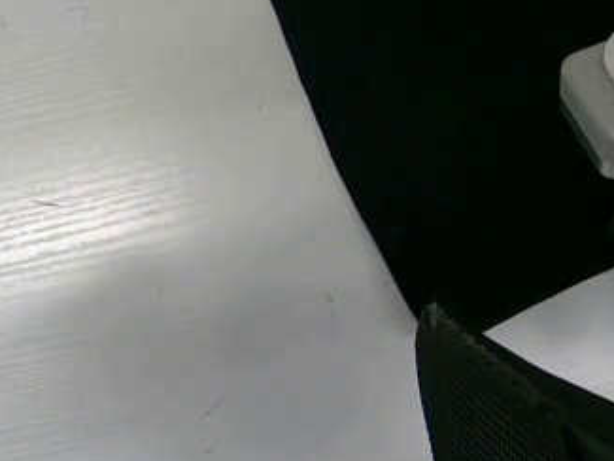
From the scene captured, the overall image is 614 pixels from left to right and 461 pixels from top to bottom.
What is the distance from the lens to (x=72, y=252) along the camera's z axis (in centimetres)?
34.4

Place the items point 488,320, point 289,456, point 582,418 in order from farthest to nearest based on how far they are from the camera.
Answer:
point 488,320 → point 289,456 → point 582,418

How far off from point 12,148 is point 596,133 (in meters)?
0.249

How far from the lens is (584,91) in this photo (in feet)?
0.848

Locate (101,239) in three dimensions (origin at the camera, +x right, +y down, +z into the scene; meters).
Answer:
(-0.099, 0.004, 0.348)

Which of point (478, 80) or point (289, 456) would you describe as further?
point (478, 80)

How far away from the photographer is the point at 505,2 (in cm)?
39.8

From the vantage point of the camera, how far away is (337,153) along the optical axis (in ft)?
1.233

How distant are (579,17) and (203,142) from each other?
8.29 inches

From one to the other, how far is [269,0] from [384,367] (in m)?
0.193

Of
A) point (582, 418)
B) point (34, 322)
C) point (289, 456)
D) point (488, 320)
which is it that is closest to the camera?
point (582, 418)

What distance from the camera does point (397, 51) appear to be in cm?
38.4

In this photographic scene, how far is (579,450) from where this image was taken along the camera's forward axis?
0.083m

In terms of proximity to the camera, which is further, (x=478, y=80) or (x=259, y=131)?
(x=478, y=80)

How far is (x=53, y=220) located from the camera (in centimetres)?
34.3

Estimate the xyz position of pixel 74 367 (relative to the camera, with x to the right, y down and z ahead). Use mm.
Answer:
(-110, 65, 342)

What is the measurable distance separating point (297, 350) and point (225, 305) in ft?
0.139

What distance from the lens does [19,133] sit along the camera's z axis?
340 mm

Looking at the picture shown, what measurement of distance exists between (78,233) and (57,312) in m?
0.039

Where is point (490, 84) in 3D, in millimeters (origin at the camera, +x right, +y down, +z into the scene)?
(93, -75, 394)

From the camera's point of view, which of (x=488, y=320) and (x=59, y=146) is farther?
(x=488, y=320)

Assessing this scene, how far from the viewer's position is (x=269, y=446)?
36.4 cm

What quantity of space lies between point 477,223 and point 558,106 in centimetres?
7.6
